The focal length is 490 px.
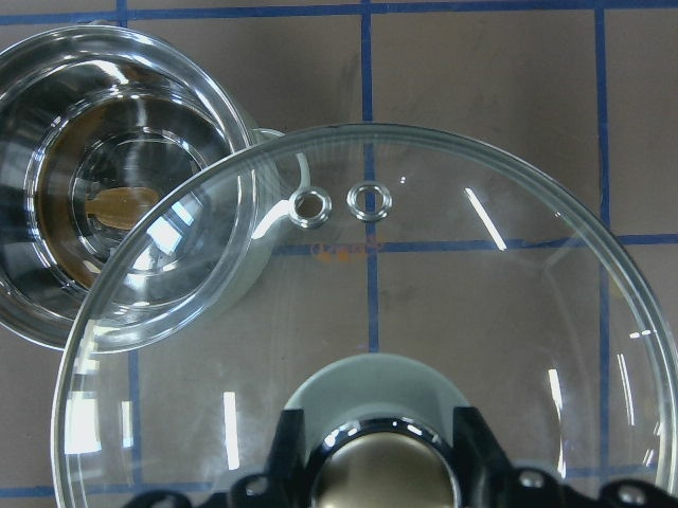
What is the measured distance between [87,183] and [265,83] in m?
0.193

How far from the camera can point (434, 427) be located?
0.473ft

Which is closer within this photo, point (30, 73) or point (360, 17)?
point (30, 73)

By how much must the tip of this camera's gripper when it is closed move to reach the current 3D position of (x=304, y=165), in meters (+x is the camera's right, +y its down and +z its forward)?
(-0.028, -0.096, 0.046)

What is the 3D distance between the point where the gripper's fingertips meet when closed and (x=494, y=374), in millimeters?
349

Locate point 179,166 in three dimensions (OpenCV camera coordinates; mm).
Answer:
(-154, -78, 453)

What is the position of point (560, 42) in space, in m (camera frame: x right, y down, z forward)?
(0.216, -0.209, 0.489)

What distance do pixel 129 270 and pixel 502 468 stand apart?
0.154 m

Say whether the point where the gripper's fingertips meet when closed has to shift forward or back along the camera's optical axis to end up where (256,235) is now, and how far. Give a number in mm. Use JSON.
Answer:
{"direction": "forward", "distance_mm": 75}

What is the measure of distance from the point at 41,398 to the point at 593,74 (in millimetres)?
644

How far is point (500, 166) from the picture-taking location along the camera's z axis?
19.5 cm

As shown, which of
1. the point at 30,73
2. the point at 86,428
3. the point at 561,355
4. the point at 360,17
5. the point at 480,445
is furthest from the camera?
the point at 360,17

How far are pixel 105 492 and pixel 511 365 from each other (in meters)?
0.382

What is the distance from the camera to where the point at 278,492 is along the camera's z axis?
0.108m

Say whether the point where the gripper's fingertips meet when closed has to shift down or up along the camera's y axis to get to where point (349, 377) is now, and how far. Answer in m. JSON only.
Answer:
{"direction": "up", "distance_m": 0.020}

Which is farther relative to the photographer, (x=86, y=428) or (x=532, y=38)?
(x=532, y=38)

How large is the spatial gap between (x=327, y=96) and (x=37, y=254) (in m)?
0.300

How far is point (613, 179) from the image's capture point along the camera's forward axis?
0.492m

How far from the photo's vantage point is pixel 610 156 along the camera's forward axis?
1.613ft

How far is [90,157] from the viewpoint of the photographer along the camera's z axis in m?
0.448

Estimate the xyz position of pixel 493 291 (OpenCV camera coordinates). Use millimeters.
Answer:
(141, 39, 467)

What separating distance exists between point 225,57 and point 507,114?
11.32 inches

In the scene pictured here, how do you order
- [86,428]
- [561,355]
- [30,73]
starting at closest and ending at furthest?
1. [86,428]
2. [30,73]
3. [561,355]

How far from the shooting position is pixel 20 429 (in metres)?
0.492

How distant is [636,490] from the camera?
0.101 meters

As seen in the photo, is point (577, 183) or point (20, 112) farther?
point (577, 183)

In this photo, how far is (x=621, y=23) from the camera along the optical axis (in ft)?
1.604
